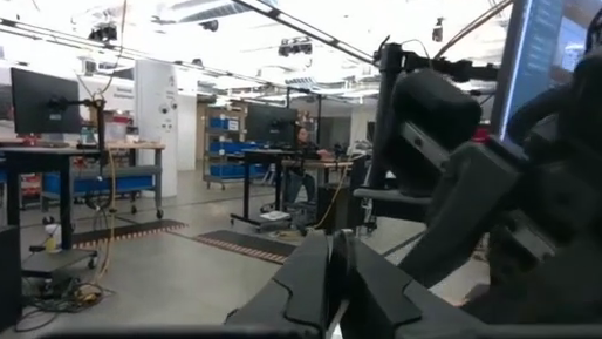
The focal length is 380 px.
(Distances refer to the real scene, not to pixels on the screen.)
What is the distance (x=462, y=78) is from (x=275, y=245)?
3303 mm

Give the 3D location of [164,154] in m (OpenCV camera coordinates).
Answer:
(-2.043, -0.226, 5.642)

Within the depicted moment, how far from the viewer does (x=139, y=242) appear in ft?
12.909

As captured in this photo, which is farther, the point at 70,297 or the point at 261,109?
the point at 261,109

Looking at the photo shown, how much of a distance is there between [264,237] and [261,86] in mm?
2662

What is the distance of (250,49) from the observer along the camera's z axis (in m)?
5.869

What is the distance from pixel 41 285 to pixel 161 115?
341.8 cm

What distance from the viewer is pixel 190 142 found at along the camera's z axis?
6213 mm

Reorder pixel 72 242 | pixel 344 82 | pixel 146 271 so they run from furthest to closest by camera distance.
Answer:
pixel 344 82 > pixel 72 242 > pixel 146 271

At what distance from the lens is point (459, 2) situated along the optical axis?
15.990 feet

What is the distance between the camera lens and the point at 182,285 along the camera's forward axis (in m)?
2.861

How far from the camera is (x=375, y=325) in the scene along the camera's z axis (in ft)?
0.215

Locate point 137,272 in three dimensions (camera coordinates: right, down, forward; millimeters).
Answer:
(-1358, 855, 3092)

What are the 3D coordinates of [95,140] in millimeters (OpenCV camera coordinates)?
(-1908, -271, 3481)

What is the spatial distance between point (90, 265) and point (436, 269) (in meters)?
3.610

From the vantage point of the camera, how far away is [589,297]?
0.126m

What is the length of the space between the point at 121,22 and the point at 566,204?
20.065ft

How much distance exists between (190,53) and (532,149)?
6267mm

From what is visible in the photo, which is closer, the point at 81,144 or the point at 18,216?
the point at 18,216

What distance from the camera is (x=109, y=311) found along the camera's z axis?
7.837ft

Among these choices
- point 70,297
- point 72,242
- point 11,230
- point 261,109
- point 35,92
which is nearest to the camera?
point 11,230

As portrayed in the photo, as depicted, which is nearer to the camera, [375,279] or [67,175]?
[375,279]

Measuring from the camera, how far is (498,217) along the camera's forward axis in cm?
16.1
